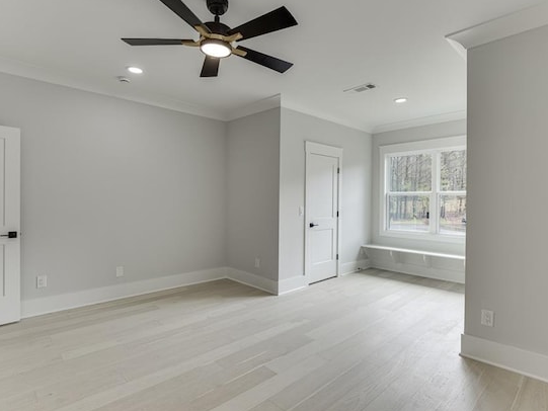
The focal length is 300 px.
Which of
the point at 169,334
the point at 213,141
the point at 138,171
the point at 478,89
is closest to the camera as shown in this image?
the point at 478,89

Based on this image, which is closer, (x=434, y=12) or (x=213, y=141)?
(x=434, y=12)

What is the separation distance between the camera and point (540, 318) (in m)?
2.20

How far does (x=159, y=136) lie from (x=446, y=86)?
3816mm

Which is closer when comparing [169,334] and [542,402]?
[542,402]

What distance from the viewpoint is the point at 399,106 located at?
14.7 ft

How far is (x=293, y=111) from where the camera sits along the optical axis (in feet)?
14.2

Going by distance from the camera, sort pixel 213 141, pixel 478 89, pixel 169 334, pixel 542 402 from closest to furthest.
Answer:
pixel 542 402 < pixel 478 89 < pixel 169 334 < pixel 213 141

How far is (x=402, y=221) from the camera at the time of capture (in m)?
5.61

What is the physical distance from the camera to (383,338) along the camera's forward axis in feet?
9.43

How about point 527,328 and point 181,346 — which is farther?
point 181,346

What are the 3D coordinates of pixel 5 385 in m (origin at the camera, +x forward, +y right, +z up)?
(2.16, -1.87, -1.25)

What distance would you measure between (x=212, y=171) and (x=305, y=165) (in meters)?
1.52

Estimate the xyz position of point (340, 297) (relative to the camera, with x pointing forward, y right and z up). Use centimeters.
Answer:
(409, 90, -123)

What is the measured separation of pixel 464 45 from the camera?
2.53m

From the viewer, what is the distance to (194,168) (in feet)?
15.4

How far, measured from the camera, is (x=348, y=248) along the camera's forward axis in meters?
5.42

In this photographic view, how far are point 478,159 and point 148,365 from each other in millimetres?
3139

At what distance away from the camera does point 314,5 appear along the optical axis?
216 cm

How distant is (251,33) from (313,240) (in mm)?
3281

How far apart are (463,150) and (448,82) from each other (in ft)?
5.73

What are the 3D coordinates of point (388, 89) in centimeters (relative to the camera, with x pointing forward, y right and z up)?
(379, 144, 146)

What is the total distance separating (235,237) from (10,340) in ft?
9.33
